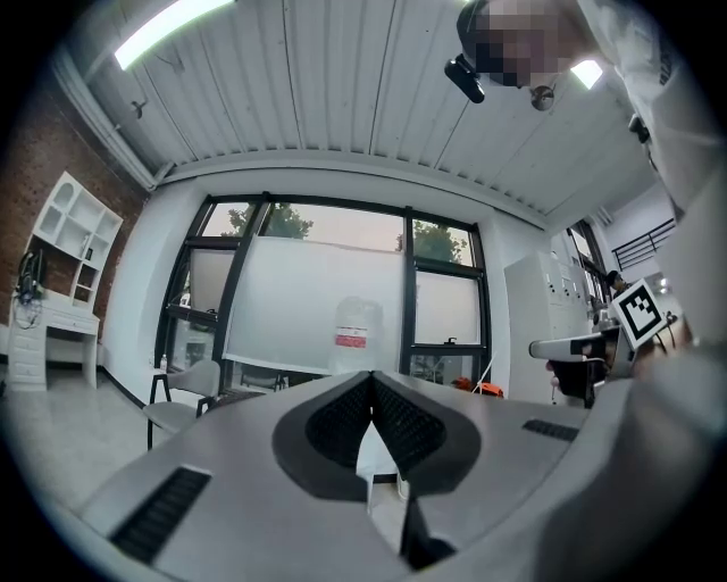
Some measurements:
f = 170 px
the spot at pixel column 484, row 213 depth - 5.9 feet
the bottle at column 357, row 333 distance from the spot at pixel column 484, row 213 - 6.9 feet
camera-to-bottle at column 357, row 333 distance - 2.8 feet
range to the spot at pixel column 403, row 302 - 5.1 feet
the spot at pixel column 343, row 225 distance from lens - 6.0 feet
